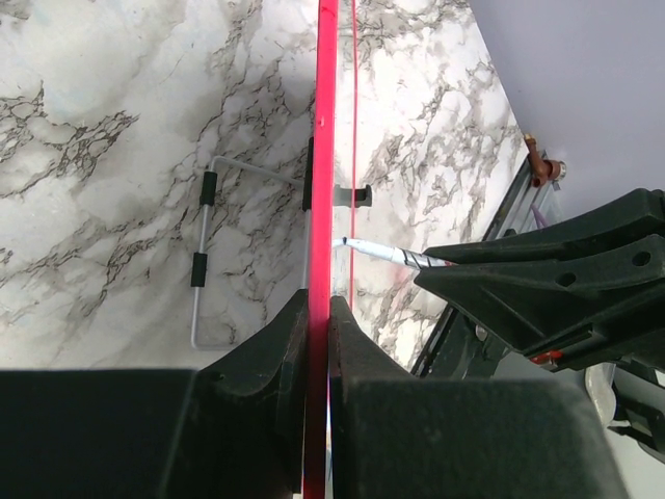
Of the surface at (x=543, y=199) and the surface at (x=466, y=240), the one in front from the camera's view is the surface at (x=466, y=240).
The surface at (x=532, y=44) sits 64.0 centimetres from the camera.
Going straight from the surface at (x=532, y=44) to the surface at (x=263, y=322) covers 61.5 centimetres.
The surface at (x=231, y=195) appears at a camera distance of 33.8 centimetres.
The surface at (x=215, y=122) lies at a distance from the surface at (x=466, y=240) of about 38.4 centimetres.
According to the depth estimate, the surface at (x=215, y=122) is 33.2 centimetres from the camera.
